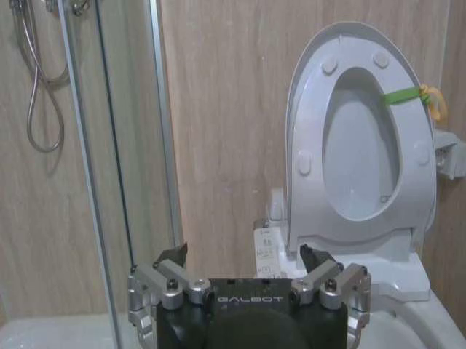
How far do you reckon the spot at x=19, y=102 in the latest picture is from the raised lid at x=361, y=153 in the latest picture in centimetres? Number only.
127.9
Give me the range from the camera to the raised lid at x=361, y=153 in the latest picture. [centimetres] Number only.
67.4
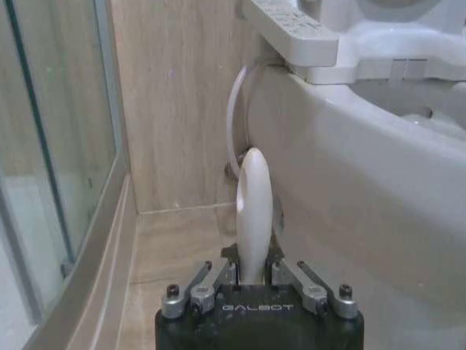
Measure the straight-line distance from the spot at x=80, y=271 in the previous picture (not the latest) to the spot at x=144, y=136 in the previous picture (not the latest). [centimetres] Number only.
56.8
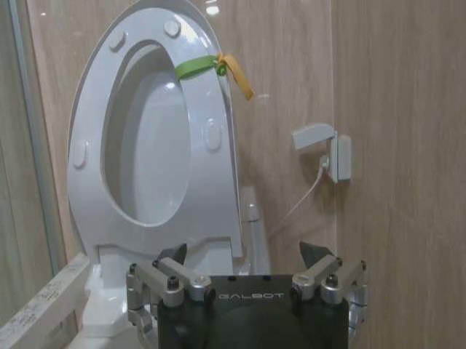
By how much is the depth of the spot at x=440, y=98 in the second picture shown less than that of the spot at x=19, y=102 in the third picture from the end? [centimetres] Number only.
43.8
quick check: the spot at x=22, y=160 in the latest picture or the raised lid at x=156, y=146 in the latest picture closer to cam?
raised lid at x=156, y=146 in the latest picture
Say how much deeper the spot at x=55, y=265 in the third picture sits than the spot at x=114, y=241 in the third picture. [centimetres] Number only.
40.6
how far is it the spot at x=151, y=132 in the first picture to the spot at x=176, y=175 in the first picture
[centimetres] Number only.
16.5
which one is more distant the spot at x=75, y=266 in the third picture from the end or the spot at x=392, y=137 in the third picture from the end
spot at x=75, y=266 in the third picture from the end
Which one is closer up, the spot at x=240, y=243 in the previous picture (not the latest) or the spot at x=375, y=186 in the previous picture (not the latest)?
spot at x=240, y=243 in the previous picture (not the latest)
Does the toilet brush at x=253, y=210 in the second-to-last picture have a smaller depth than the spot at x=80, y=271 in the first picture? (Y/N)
Y.
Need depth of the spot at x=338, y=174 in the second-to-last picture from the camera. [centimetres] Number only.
38.5
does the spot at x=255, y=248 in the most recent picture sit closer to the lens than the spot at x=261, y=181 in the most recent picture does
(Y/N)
Y.
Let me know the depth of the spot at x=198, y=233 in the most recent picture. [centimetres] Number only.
49.8
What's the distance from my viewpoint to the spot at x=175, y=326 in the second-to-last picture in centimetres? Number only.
12.1
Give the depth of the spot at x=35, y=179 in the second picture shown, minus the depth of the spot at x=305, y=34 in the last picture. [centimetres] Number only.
-39.6
